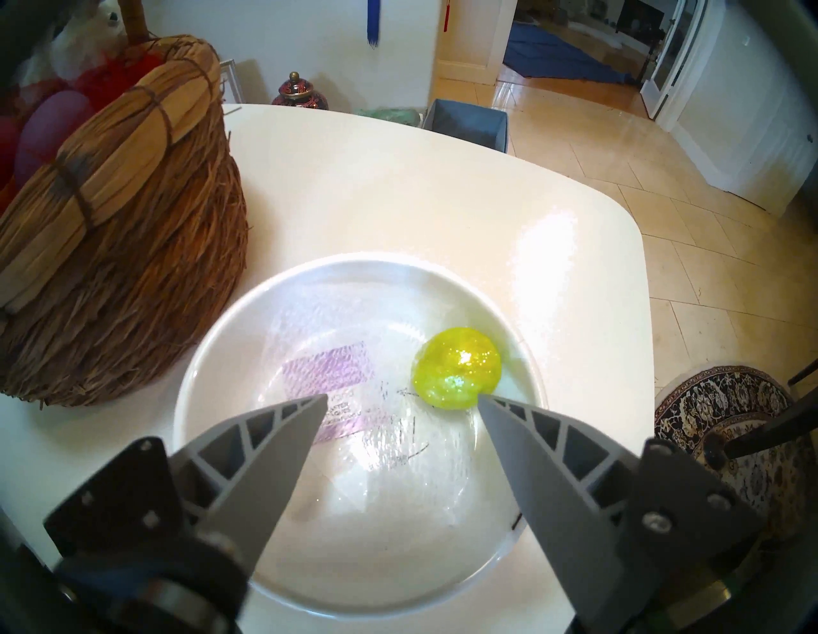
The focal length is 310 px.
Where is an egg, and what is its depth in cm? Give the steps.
Position in the image: (457, 373)
Opposite edges: (412, 368), (501, 368)
Size in pixels = 501 - 412 = 89 px
True size ≈ 3.9 cm
Distance = focal length × true size / size in pixels = 310 × 3.9 / 89 = 13.6 cm
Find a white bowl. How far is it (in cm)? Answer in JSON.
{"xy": [212, 354], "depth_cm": 11.9}
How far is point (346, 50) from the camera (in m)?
1.069
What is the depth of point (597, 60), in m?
2.873
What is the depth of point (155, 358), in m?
0.145
